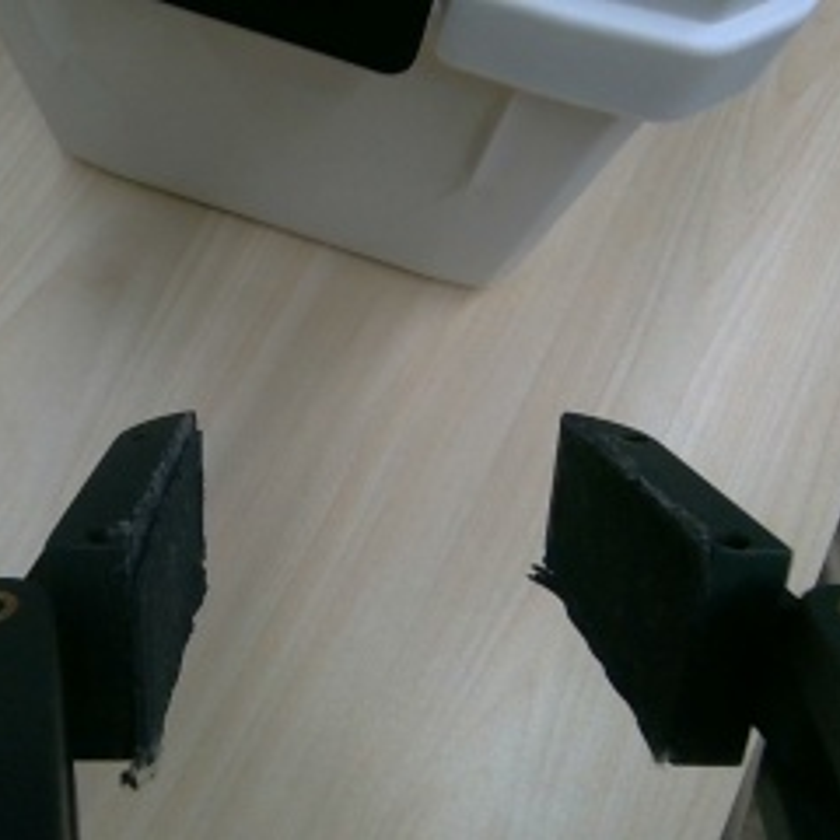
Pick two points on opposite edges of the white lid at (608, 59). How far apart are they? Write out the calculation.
Real size ≈ 5.2 cm
Opposite edges: (442, 59), (771, 59)
Size in the image = 771 − 442 = 329 px
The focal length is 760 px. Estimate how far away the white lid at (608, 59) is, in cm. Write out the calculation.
Depth = focal length × real size ÷ size in the image = 760 × 5.2 ÷ 329 = 12.0 cm
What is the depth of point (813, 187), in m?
0.265
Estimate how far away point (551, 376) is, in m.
0.245
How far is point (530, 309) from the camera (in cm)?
25.0
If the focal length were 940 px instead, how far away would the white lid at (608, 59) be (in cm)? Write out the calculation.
Depth = focal length × real size ÷ size in the image = 940 × 5.2 ÷ 329 = 14.9 cm
